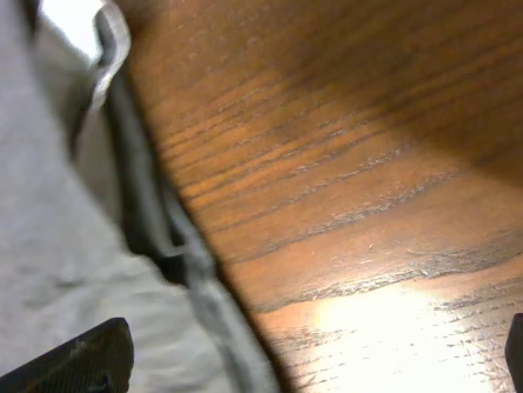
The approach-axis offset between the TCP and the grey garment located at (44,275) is 4.2 in.
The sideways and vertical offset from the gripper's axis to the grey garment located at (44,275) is 6.2 in left and 2.1 in down.
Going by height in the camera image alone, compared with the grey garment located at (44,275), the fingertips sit lower.
